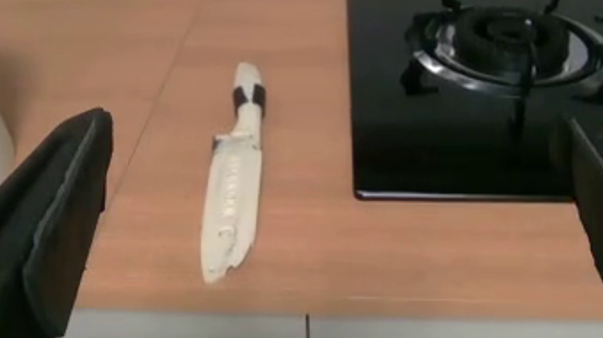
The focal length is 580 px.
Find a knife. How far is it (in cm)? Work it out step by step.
Pixel: (230, 173)
Endpoints: (208, 171), (259, 176)
Apparent size = sqrt((259 - 208)^2 + (176 - 171)^2) = 51 px
Actual size: about 3.8 cm
Distance from the camera = focal length * actual size / apparent size = 580 * 3.8 / 51 = 43.2 cm
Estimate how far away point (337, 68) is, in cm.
57.2
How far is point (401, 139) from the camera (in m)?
0.48
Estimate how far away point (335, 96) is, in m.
0.53
